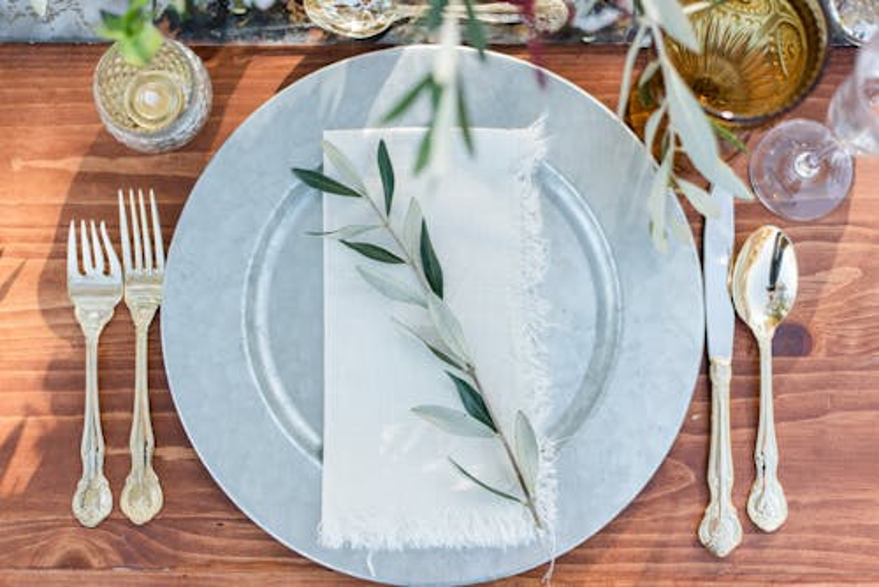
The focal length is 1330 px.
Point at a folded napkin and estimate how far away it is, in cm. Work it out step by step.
Position in the image: (405, 375)
Edge pixels: (412, 547), (457, 143)
Apparent size = √((457 − 412)² + (547 − 143)²) = 406 px
Physical size ≈ 24.3 cm
Depth = focal length × physical size ÷ apparent size = 1330 × 24.3 ÷ 406 = 79.6 cm
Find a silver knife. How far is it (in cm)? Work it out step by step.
Position in the image: (721, 373)
Edge pixels: (718, 187), (721, 556)
Apparent size = √((721 − 718)² + (556 − 187)²) = 369 px
Physical size ≈ 22.4 cm
Depth = focal length × physical size ÷ apparent size = 1330 × 22.4 ÷ 369 = 80.7 cm
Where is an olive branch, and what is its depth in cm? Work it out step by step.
Position in the image: (435, 310)
Edge pixels: (326, 141), (540, 528)
Apparent size = √((540 − 326)² + (528 − 141)²) = 442 px
Physical size ≈ 26.1 cm
Depth = focal length × physical size ÷ apparent size = 1330 × 26.1 ÷ 442 = 78.5 cm
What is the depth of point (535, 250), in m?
0.809
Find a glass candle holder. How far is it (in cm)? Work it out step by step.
Position in the image: (153, 97)
Edge pixels: (95, 99), (211, 97)
Apparent size = √((211 − 95)² + (99 − 97)²) = 116 px
Physical size ≈ 7.1 cm
Depth = focal length × physical size ÷ apparent size = 1330 × 7.1 ÷ 116 = 81.4 cm
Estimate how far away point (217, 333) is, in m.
0.800
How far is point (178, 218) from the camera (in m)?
0.828
